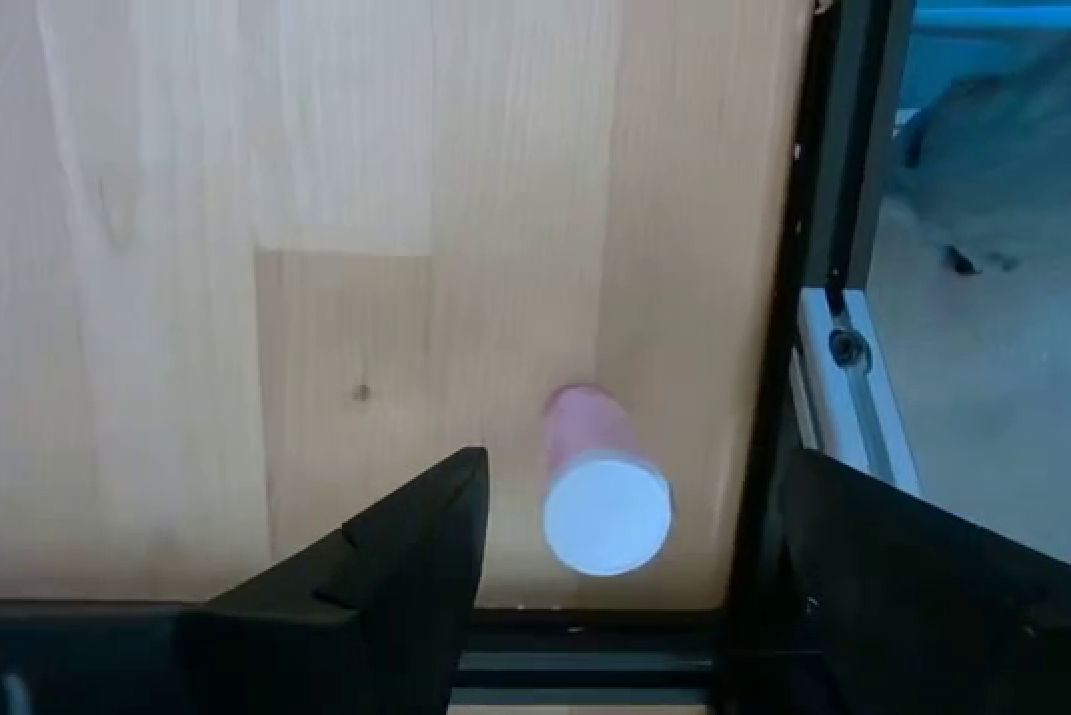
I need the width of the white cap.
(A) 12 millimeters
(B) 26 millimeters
B
